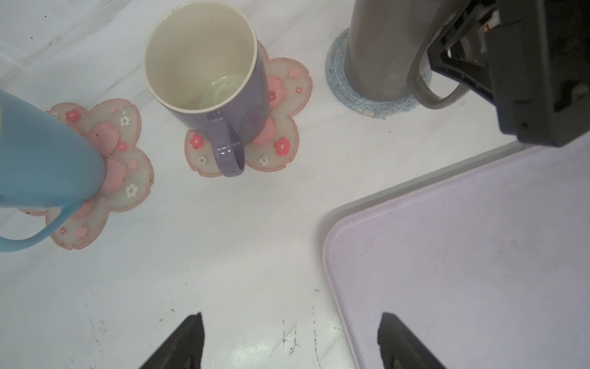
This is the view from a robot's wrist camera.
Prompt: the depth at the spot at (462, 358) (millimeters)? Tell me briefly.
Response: Seen from the camera, the spot at (462, 358) lies at a depth of 210mm.

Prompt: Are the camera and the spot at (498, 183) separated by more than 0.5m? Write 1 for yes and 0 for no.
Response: 0

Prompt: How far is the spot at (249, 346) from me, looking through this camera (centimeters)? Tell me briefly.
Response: The distance between the lens and the spot at (249, 346) is 22.4cm.

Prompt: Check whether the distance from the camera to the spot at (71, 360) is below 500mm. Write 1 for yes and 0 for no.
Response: 1

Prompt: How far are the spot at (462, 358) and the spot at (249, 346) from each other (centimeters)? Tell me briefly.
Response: The straight-line distance between the spot at (462, 358) and the spot at (249, 346) is 18.2cm.

